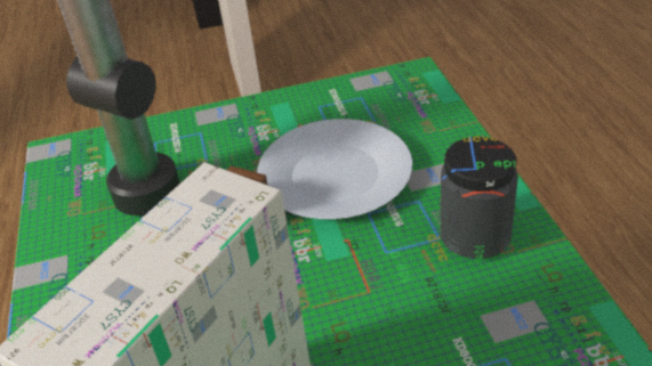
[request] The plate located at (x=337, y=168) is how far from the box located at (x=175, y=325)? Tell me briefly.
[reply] Roughly 41 cm in a straight line.
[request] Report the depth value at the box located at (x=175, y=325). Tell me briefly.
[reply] Roughly 38 cm.
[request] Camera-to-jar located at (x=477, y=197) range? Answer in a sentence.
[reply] It's roughly 61 cm from the lens.
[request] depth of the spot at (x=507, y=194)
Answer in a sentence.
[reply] It's 61 cm away.
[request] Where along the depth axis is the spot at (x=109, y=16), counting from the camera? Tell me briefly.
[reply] 63 cm, roughly.
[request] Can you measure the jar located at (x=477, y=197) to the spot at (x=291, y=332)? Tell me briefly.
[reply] Roughly 21 cm in a straight line.
